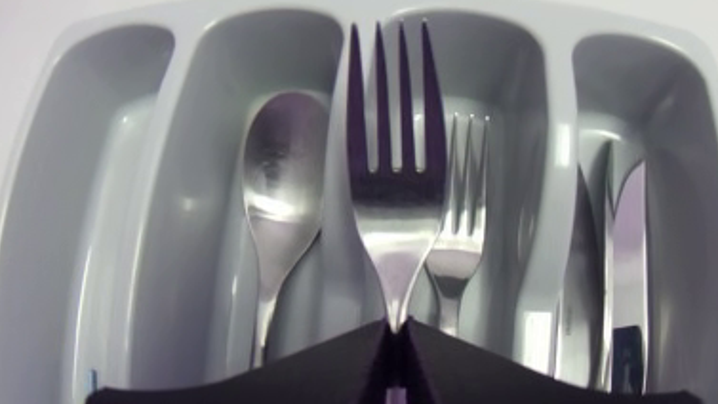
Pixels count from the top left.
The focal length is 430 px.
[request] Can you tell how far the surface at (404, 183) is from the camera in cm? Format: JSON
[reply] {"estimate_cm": 11.1}
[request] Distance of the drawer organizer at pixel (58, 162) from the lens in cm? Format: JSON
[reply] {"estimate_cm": 16.8}
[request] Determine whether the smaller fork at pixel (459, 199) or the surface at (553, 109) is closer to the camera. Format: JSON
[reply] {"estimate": "surface at (553, 109)"}
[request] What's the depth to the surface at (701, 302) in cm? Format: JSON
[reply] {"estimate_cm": 10.8}
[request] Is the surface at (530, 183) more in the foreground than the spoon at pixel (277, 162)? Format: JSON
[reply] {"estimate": true}
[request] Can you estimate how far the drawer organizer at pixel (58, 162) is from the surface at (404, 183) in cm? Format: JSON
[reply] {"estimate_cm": 16.5}
